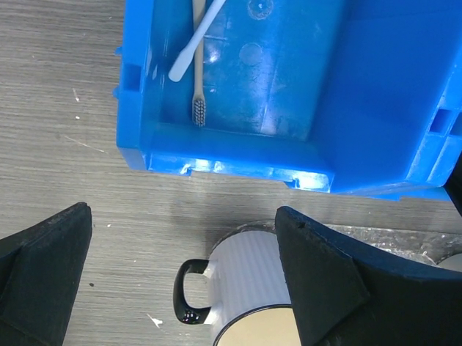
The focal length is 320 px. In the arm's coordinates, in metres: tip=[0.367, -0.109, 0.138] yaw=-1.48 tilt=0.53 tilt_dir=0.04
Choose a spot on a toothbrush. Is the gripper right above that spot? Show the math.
Toothbrush: at (184, 59)
Going straight down, the gripper lands at: (180, 166)
Gap right in the image ≈ 0.003 m
Gap up in the image ≈ 0.066 m
Image right, in the arm's axes = (cos(yaw), sin(yaw)) = (cos(-1.48), sin(-1.48)) = (0.091, -0.996)
Image up, in the arm's axes = (-sin(yaw), cos(yaw)) = (0.996, 0.091)
Move = gap right × image right + gap up × image up = 0.003 × (0.091, -0.996) + 0.066 × (0.996, 0.091) = (0.066, 0.003) m
Goal = tip + move = (0.367, -0.109) + (0.066, 0.003) = (0.433, -0.106) m
Length of the move = √(0.066² + 0.003²) = 0.066 m
Lined up (within 0.02 m)? 0.066 ≥ 0.02, so no
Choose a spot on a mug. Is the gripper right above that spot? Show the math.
Mug: at (248, 317)
Going straight down, the gripper lands at: (180, 166)
Gap right in the image ≈ 0.043 m
Gap up in the image ≈ -0.090 m
Image right, in the arm's axes = (cos(yaw), sin(yaw)) = (cos(-1.48), sin(-1.48)) = (0.091, -0.996)
Image up, in the arm's axes = (-sin(yaw), cos(yaw)) = (0.996, 0.091)
Move = gap right × image right + gap up × image up = 0.043 × (0.091, -0.996) + (-0.090) × (0.996, 0.091) = (-0.086, -0.051) m
Goal = tip + move = (0.367, -0.109) + (-0.086, -0.051) = (0.281, -0.160) m
Length of the move = √((-0.086)² + (-0.051)²) = 0.100 m
Lined up (within 0.02 m)? 0.100 ≥ 0.02, so no
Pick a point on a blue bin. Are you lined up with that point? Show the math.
Blue bin: at (350, 78)
Going straight down, the gripper lands at: (180, 166)
Gap right in the image ≈ 0.114 m
Gap up in the image ≈ 0.055 m
Image right, in the arm's axes = (cos(yaw), sin(yaw)) = (cos(-1.48), sin(-1.48)) = (0.091, -0.996)
Image up, in the arm's axes = (-sin(yaw), cos(yaw)) = (0.996, 0.091)
Move = gap right × image right + gap up × image up = 0.114 × (0.091, -0.996) + 0.055 × (0.996, 0.091) = (0.065, -0.109) m
Goal = tip + move = (0.367, -0.109) + (0.065, -0.109) = (0.432, -0.218) m
Length of the move = √(0.065² + (-0.109)²) = 0.127 m
Lined up (within 0.02 m)? 0.127 ≥ 0.02, so no
